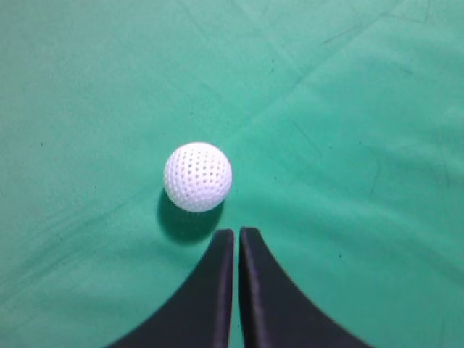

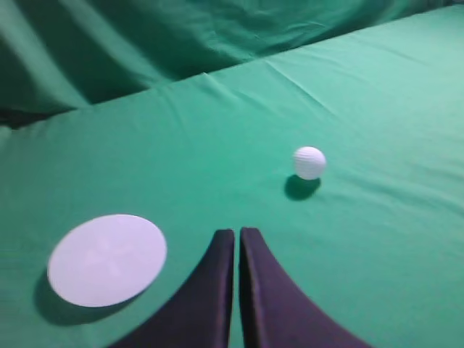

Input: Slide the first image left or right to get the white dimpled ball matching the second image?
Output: right
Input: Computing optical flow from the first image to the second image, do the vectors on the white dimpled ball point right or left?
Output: right
